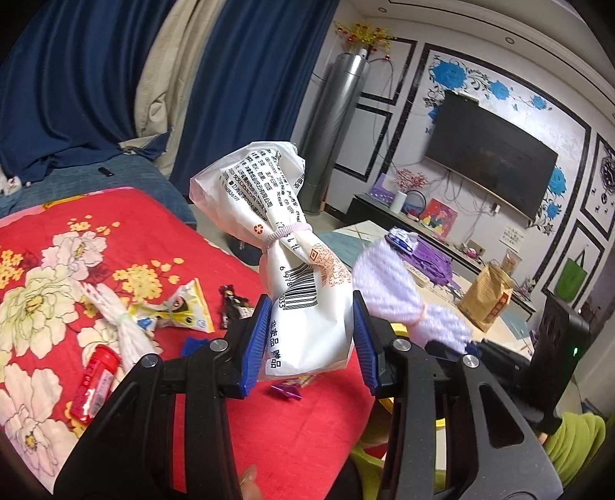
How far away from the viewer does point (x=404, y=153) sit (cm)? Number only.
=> 211.0
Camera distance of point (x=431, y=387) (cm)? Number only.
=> 5.3
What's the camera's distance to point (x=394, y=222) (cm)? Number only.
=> 189.1
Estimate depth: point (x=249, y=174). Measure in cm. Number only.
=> 13.9
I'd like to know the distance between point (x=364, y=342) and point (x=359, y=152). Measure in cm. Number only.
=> 256.2
